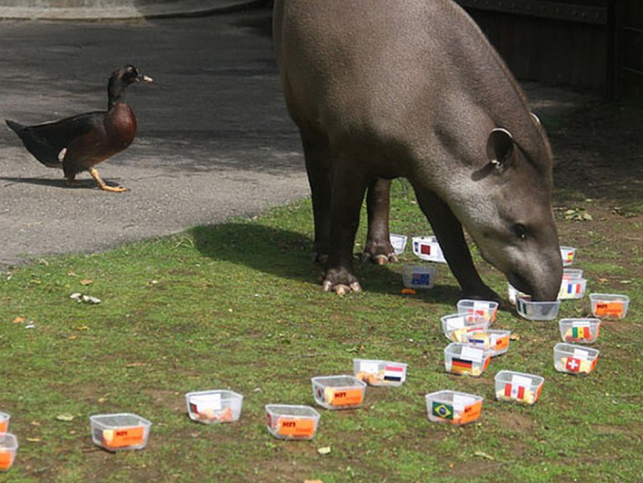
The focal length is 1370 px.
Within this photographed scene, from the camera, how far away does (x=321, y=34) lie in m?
7.51

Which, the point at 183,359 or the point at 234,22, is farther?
the point at 234,22

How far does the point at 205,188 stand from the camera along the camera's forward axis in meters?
10.6

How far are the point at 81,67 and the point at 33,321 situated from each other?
1058 centimetres

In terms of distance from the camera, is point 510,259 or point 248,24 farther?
point 248,24

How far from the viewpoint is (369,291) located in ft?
25.6

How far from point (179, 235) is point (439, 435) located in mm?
3828

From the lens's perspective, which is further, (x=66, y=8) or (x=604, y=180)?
(x=66, y=8)

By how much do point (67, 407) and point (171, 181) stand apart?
536 centimetres

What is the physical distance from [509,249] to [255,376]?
1.76 m

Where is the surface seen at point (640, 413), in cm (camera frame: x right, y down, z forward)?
(136, 73, 582)

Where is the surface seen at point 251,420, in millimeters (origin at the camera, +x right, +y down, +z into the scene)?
(-283, 717, 5498)

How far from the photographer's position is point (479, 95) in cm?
709

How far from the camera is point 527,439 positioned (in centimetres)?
545

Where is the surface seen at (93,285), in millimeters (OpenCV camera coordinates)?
(-1257, 243, 7551)

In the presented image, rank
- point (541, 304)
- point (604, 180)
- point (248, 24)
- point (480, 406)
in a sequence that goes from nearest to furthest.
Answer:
point (480, 406) < point (541, 304) < point (604, 180) < point (248, 24)

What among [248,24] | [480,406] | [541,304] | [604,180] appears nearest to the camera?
[480,406]

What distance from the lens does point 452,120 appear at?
7066 millimetres

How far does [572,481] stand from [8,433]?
2.12m

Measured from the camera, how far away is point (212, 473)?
4967mm

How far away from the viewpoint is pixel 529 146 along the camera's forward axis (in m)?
7.07

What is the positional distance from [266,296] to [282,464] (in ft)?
8.16

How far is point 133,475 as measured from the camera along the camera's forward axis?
4.92 metres
